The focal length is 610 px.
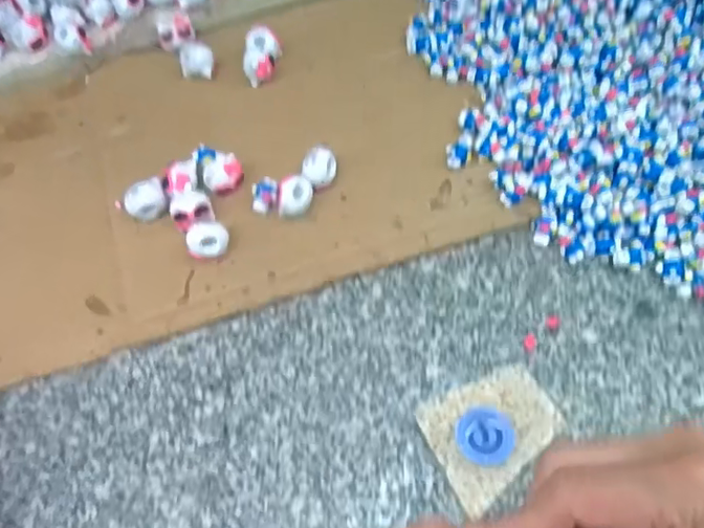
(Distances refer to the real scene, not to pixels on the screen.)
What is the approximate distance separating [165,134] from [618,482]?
0.365 metres

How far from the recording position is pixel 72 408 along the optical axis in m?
0.354

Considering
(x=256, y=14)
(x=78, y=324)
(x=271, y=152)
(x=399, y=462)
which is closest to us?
(x=399, y=462)

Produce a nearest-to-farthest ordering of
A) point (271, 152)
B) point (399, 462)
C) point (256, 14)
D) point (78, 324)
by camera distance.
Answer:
point (399, 462)
point (78, 324)
point (271, 152)
point (256, 14)

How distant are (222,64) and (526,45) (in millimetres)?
226

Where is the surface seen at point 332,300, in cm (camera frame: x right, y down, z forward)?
(-1.2, 2.3, 38.2)

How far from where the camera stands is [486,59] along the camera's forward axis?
44.5cm

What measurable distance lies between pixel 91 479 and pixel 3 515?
4.8 centimetres

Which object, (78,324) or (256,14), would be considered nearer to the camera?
(78,324)

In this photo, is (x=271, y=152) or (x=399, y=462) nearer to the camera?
(x=399, y=462)

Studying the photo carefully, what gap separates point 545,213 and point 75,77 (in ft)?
1.168

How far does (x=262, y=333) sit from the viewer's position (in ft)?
1.224

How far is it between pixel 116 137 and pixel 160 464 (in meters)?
0.234

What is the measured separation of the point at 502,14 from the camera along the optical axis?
454 mm

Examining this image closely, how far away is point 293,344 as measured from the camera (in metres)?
0.369

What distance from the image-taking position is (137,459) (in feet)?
1.117

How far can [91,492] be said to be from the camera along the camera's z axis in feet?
1.091

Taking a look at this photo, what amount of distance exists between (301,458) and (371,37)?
0.317m

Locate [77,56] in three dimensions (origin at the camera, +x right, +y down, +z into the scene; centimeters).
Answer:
(-20.2, -15.3, 44.9)

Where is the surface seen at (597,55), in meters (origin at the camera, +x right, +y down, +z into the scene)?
(0.178, -0.151, 0.441)

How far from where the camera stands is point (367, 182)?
0.416 meters

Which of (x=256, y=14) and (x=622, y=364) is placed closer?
(x=622, y=364)

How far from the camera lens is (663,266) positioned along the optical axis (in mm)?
379
